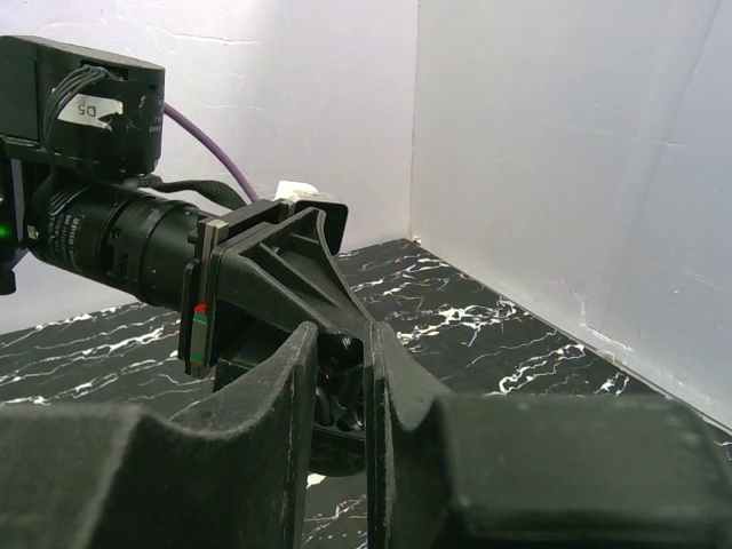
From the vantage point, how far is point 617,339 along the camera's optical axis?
1.753ft

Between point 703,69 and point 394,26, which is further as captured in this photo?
point 394,26

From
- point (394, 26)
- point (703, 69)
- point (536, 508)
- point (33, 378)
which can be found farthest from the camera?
point (394, 26)

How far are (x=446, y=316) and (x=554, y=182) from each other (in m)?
0.217

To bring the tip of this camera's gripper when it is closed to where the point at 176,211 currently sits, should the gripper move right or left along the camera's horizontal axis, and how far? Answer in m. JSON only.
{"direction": "left", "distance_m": 0.091}

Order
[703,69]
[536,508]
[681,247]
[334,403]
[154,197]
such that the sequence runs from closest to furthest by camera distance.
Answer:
[536,508], [334,403], [154,197], [703,69], [681,247]

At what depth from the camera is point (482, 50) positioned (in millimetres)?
615

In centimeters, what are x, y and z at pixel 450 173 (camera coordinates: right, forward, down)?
(13.5, 72.8, -17.1)

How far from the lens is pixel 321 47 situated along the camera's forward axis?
0.645m

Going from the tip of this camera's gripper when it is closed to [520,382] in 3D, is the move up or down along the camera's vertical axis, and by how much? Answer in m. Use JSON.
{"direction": "down", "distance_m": 0.094}

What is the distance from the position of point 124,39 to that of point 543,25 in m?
0.497

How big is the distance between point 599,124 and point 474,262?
10.95 inches

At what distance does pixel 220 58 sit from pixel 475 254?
46.1 cm

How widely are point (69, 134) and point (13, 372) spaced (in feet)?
1.369

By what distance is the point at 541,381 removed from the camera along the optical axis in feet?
1.577

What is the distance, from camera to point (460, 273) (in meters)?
0.701

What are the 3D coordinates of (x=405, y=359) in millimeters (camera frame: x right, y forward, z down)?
(9, 105, 19)

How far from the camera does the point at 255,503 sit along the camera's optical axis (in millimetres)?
58

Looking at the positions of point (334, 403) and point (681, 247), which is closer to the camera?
point (334, 403)

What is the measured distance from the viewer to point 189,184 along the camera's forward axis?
24.4 cm

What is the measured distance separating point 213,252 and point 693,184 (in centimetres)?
46.2

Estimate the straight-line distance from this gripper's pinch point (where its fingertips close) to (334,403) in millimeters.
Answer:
49

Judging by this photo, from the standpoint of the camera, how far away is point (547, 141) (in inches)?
22.10

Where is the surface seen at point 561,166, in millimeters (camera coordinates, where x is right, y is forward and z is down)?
(240, 553, -139)

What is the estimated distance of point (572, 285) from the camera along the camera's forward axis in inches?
22.61

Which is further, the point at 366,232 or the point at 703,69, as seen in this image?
the point at 366,232

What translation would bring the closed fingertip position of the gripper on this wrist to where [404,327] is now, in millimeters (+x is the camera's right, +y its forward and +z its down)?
(55, 421, 45)
